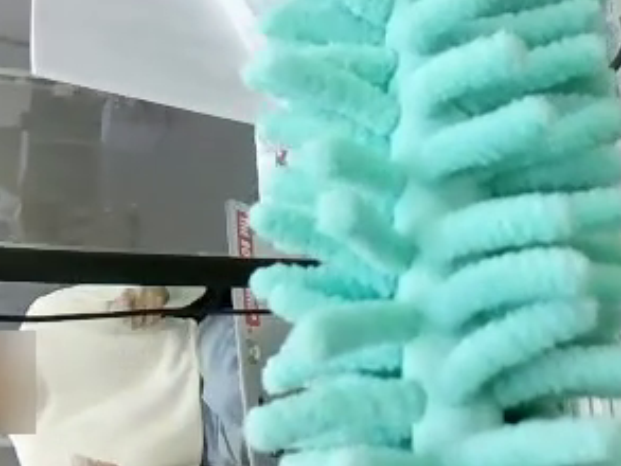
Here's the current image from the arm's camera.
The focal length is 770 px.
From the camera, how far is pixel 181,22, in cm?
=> Its depth is about 80.1 centimeters.
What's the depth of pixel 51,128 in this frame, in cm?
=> I'd estimate 277.2 centimeters.
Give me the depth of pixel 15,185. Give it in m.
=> I'd say 2.660 meters.
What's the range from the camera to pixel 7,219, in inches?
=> Estimated at 103.1 inches.
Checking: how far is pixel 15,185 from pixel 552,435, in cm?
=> My estimate is 280.5 centimeters.
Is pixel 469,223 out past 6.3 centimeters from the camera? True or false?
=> True
